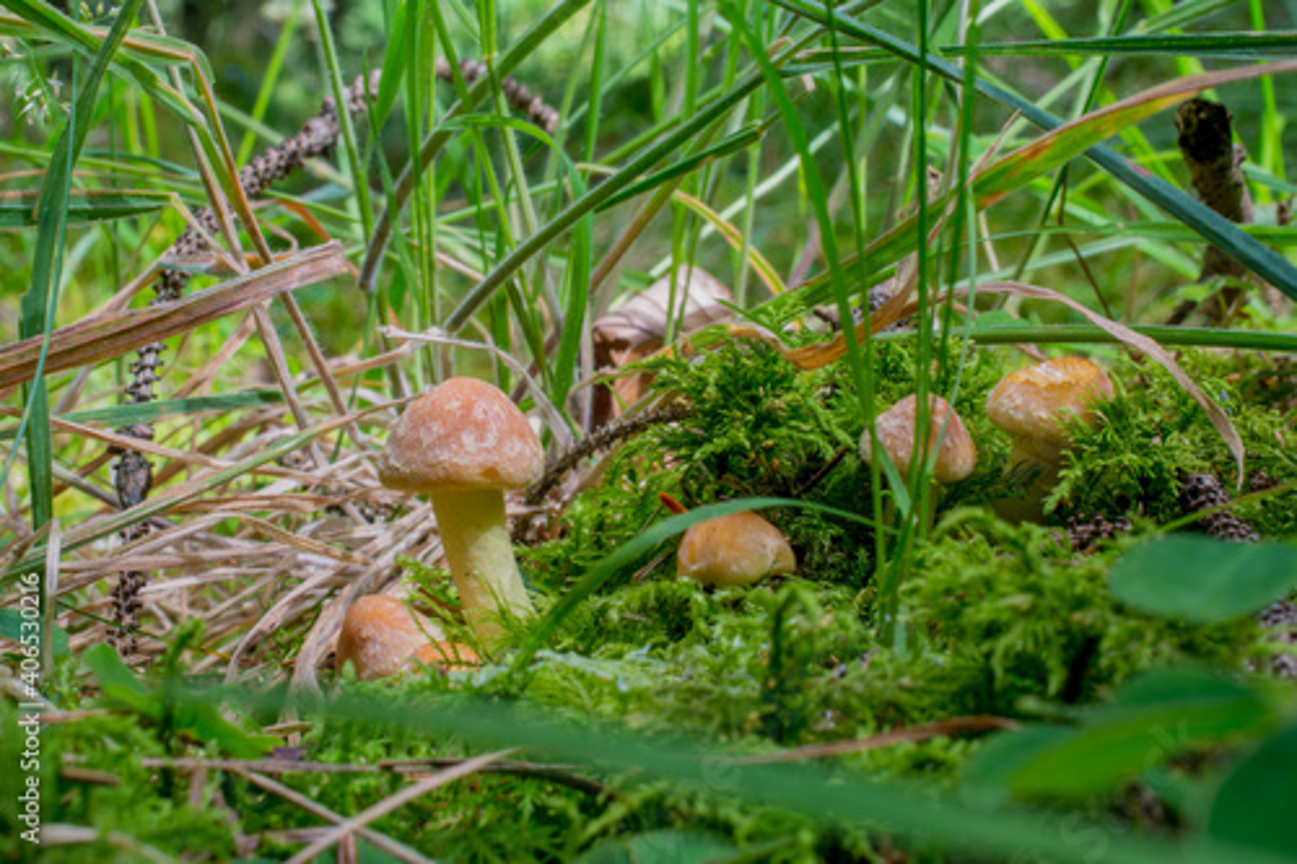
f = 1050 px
From this photo, how wide is the mushroom cap at <463, 442>? Answer in a sentence.
My estimate is 2.8 centimeters.
the mushroom at <470, 489> how wide
Tell me briefly.
Just about 2.9 centimeters.
In the real world, how wide is the brown twig at <1215, 193>? Tell me briefly.
Looks like 1.3 centimeters.
What's nearer the camera in this picture, the mushroom at <470, 489> or the brown twig at <1215, 193>? Answer in a sentence.
That's the mushroom.
What's the range from the camera to the mushroom cap at <463, 442>? Answer in a sentence.
It's about 19.5 centimeters away.
